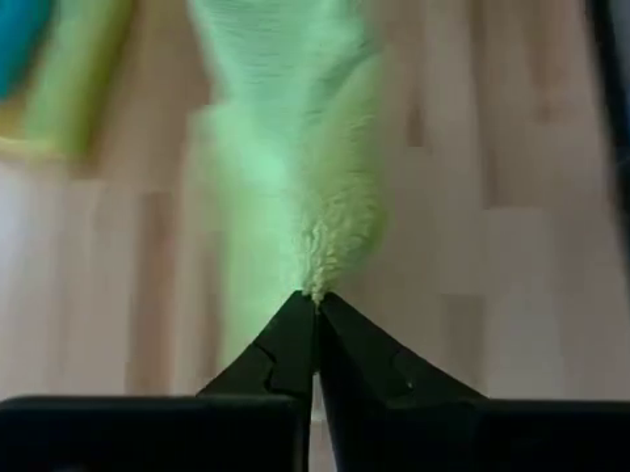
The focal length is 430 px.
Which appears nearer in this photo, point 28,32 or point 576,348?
point 576,348

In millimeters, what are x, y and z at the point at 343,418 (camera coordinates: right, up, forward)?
(5, -34, 79)

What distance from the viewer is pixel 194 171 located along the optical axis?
0.39m

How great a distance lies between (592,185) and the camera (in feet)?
1.14

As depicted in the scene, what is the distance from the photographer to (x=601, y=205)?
0.34 meters

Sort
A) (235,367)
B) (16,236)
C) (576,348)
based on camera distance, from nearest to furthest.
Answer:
(235,367) → (576,348) → (16,236)

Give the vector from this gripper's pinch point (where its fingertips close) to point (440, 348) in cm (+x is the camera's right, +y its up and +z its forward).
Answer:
(9.4, -6.7, 22.4)

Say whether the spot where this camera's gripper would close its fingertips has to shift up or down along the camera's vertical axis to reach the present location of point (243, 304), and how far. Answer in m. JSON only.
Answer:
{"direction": "down", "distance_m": 0.038}

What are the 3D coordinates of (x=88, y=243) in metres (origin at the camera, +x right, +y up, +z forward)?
(-0.214, -0.007, 0.384)

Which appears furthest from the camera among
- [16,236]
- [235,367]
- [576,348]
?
[16,236]

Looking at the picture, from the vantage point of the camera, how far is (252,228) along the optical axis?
14.57 inches

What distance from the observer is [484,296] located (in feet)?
1.11

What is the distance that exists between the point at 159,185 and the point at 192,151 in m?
0.04

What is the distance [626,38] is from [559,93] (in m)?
0.07

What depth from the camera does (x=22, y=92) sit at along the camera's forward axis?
0.41 meters

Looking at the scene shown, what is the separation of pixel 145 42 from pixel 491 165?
35.4 centimetres

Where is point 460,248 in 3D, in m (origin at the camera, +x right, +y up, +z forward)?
(0.115, -0.010, 0.348)

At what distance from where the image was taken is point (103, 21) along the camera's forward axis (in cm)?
39.1

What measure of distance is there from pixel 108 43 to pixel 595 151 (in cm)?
44.8

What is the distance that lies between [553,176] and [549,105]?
0.06m

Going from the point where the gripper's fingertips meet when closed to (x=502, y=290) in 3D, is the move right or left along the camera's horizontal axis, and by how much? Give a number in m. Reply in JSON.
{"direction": "right", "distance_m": 0.142}

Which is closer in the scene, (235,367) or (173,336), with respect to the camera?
(235,367)

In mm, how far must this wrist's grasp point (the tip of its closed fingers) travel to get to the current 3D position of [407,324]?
246

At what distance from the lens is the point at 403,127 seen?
1.228 ft

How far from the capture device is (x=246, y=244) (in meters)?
0.37

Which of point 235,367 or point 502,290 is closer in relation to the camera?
point 235,367

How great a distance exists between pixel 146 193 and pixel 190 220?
0.05 metres
